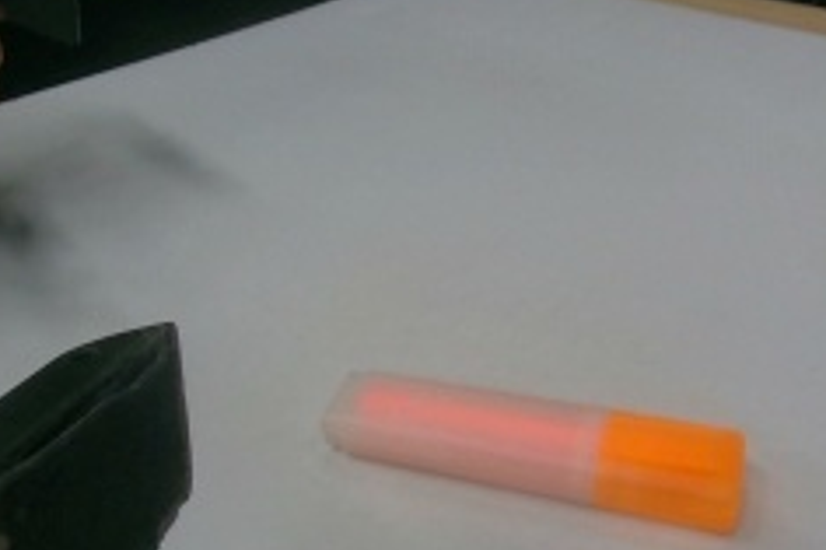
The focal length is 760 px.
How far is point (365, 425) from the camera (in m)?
0.21
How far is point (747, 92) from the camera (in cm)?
39.2
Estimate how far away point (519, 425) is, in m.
0.20
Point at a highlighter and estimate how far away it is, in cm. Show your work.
Position in the image: (642, 464)
Opposite edges: (327, 414), (742, 483)
Span in the image = sqrt((742 - 327)^2 + (483 - 414)^2) = 421 px
Actual span: about 11.4 cm
Distance = focal length * actual span / span in the image = 760 * 11.4 / 421 = 20.6 cm
